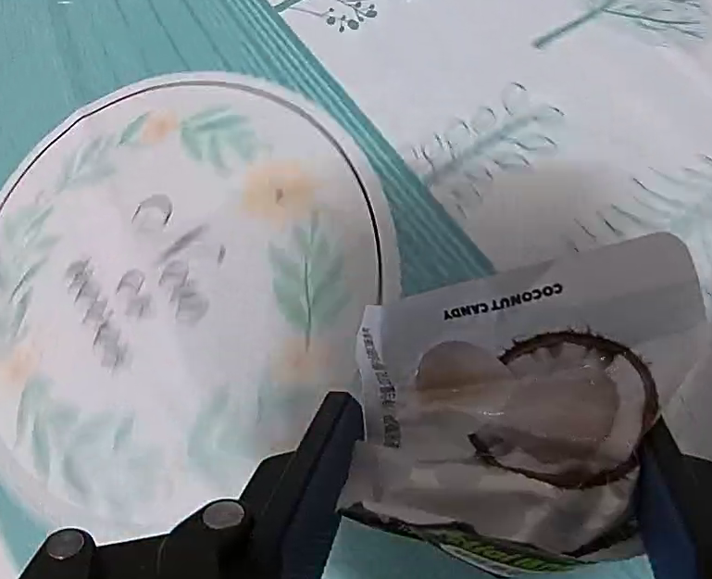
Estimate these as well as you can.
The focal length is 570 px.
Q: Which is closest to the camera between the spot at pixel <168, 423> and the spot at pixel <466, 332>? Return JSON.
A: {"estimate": "spot at pixel <466, 332>"}
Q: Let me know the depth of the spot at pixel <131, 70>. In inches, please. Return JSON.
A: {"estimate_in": 10.9}
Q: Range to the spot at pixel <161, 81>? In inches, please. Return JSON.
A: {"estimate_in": 10.7}
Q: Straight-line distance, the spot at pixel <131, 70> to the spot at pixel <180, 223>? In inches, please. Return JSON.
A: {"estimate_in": 4.2}
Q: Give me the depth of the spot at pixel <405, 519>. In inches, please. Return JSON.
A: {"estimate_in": 4.6}
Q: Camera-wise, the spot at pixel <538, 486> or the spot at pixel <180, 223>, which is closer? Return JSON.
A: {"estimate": "spot at pixel <538, 486>"}
